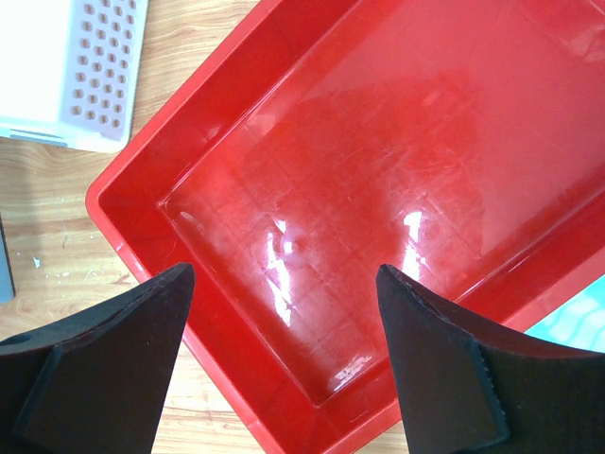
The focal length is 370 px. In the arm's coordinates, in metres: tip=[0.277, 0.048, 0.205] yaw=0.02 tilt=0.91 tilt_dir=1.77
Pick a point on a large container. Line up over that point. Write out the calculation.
Large container: at (423, 136)
Going straight down, the gripper lands at: (339, 250)
Gap right in the image ≈ 0.072 m
Gap up in the image ≈ 0.099 m
Image right, in the arm's axes = (cos(yaw), sin(yaw)) = (cos(0.02), sin(0.02)) = (1.000, 0.020)
Image up, in the arm's axes = (-sin(yaw), cos(yaw)) = (-0.020, 1.000)
Move = gap right × image right + gap up × image up = 0.072 × (1.000, 0.020) + 0.099 × (-0.020, 1.000) = (0.070, 0.100) m
Goal = tip + move = (0.277, 0.048) + (0.070, 0.100) = (0.347, 0.148) m
Distance to move = √(0.070² + 0.100²) = 0.122 m
Lined up before moving (within 0.02 m)? 0.122 ≥ 0.02, so no
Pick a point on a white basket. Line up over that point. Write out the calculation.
White basket: at (70, 56)
Going straight down, the gripper lands at: (339, 250)
Gap right in the image ≈ -0.220 m
Gap up in the image ≈ 0.165 m
Image right, in the arm's axes = (cos(yaw), sin(yaw)) = (cos(0.02), sin(0.02)) = (1.000, 0.020)
Image up, in the arm's axes = (-sin(yaw), cos(yaw)) = (-0.020, 1.000)
Move = gap right × image right + gap up × image up = -0.220 × (1.000, 0.020) + 0.165 × (-0.020, 1.000) = (-0.223, 0.161) m
Goal = tip + move = (0.277, 0.048) + (-0.223, 0.161) = (0.054, 0.209) m
Distance to move = √((-0.223)² + 0.161²) = 0.275 m
Lined up before moving (within 0.02 m)? 0.275 ≥ 0.02, so no
